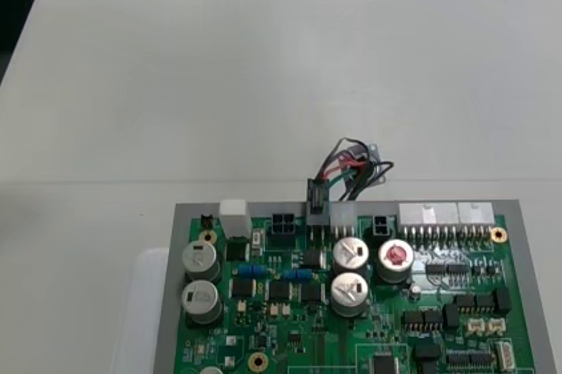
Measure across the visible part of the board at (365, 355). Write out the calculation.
Actual size ≈ 17.3 cm
Endpoints: (175, 355), (532, 355)
Size in pixels = 532 − 175 = 357 px
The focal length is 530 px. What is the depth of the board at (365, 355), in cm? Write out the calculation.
Distance from the camera = focal length × actual size / size in pixels = 530 × 17.3 / 357 = 25.7 cm
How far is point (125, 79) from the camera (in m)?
0.550
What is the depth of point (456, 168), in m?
0.478
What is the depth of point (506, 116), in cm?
50.8
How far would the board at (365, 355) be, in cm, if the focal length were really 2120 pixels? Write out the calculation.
Distance from the camera = focal length × actual size / size in pixels = 2120 × 17.3 / 357 = 102.7 cm
